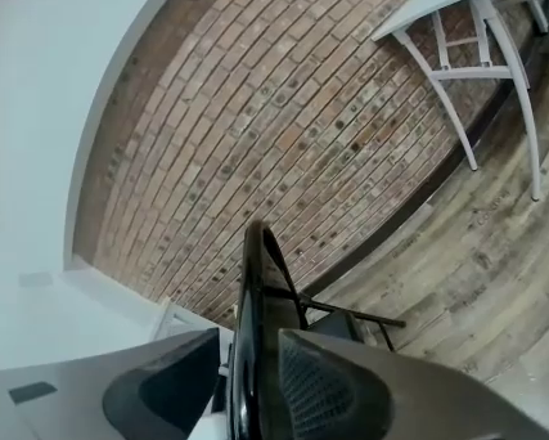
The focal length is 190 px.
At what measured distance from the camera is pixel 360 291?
0.889 meters

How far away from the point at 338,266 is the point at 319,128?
69.5 cm

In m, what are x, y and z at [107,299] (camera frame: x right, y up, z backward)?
(-1.035, -0.488, -0.885)

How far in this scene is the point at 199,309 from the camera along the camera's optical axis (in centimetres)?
113.6

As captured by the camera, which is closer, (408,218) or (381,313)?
(381,313)

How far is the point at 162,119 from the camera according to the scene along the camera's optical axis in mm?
640

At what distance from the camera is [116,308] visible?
0.893 metres

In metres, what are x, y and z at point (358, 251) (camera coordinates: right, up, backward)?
(0.437, -0.159, -0.978)

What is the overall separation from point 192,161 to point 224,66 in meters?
0.382

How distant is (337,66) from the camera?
613 millimetres

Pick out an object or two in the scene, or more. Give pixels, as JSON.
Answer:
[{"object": "backrest", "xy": [255, 328]}]

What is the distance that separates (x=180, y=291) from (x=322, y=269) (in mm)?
852

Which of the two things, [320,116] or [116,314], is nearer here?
[320,116]

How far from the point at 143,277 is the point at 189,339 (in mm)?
1213

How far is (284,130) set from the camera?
710 millimetres

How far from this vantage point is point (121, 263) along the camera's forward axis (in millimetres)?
930

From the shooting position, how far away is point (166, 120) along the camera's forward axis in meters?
0.645

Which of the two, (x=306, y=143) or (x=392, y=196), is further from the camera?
(x=392, y=196)
